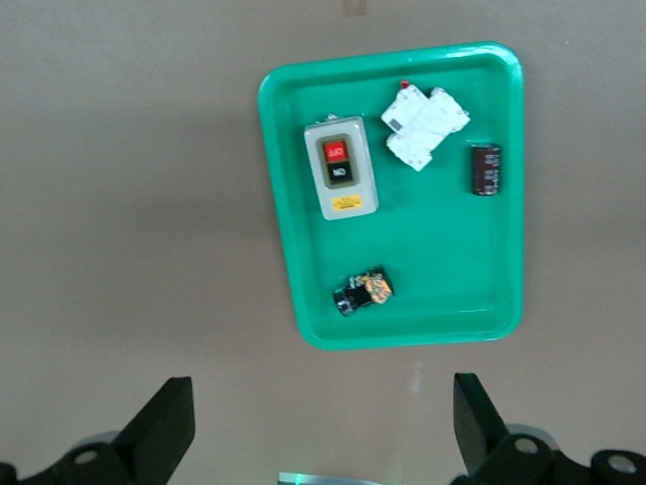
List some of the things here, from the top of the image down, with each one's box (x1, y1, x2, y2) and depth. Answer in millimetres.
1. green plastic tray: [258, 42, 524, 350]; 513 mm
2. white circuit breaker: [381, 84, 470, 172]; 436 mm
3. white circuit breaker: [305, 116, 378, 220]; 435 mm
4. black cylindrical capacitor: [472, 143, 500, 196]; 450 mm
5. black electronic component: [333, 266, 394, 317]; 505 mm

